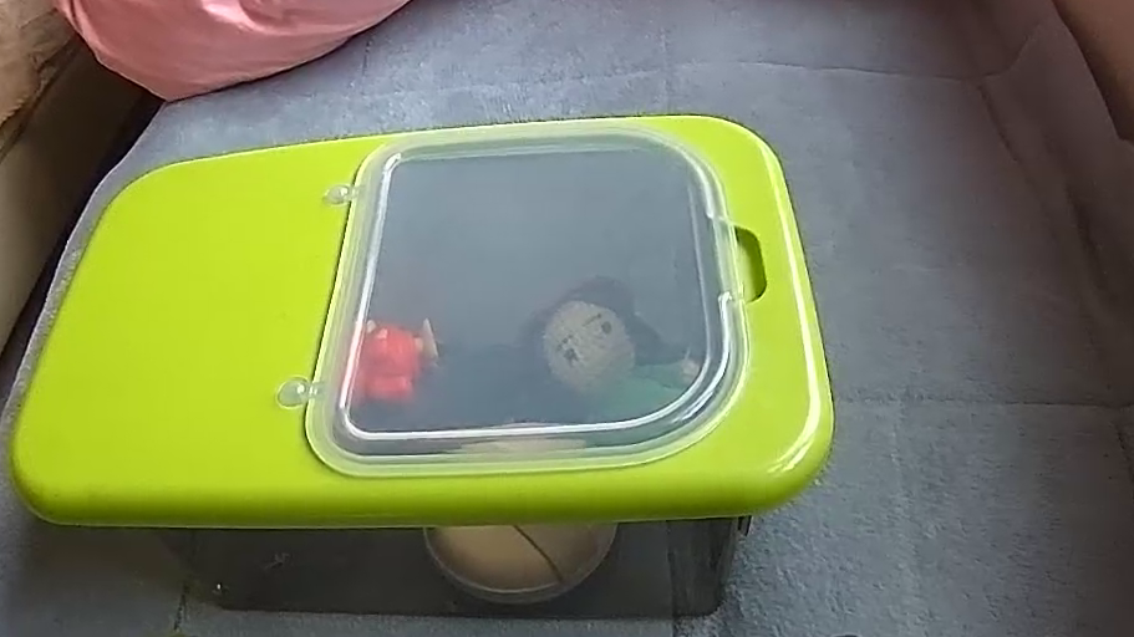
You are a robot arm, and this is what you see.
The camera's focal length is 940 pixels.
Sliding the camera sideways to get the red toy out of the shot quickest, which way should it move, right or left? right
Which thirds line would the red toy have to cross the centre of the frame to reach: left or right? right
